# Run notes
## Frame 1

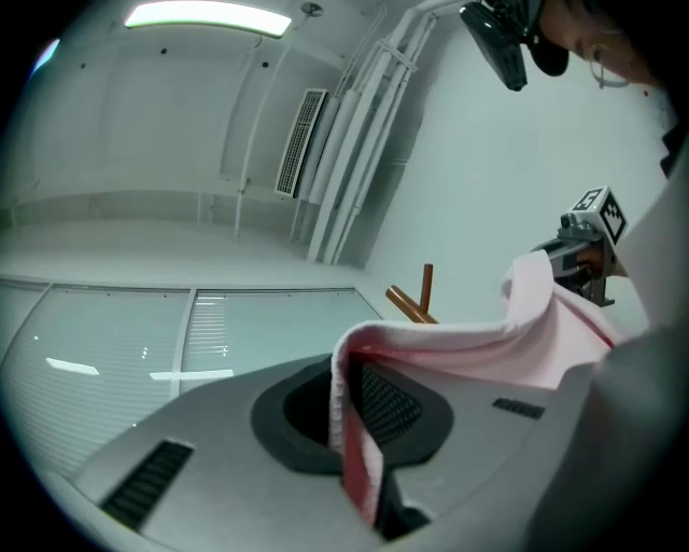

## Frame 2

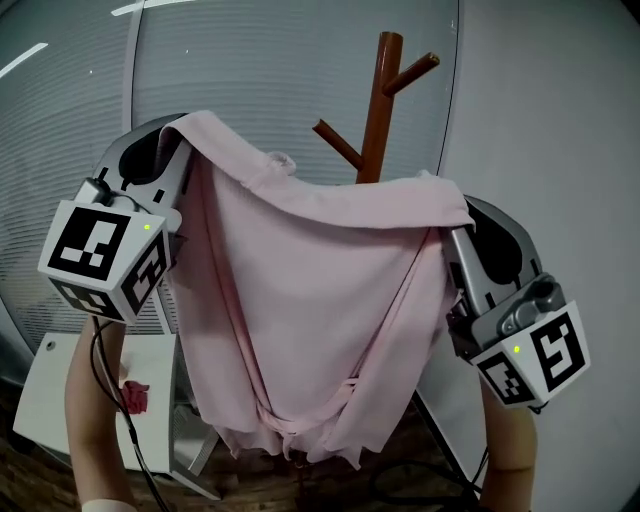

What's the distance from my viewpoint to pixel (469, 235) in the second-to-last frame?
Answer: 85.6 centimetres
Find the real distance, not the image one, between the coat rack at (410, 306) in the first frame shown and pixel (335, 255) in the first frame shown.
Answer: 125.2 centimetres
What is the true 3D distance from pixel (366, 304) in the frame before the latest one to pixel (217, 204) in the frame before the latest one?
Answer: 166.9 centimetres
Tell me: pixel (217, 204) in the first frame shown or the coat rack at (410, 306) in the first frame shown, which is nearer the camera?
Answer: the coat rack at (410, 306) in the first frame shown
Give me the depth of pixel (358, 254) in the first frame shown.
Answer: 170.3 centimetres
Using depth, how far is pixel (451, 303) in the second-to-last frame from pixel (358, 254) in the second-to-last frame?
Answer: 102.1 centimetres
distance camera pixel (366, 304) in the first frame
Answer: 116.6 centimetres
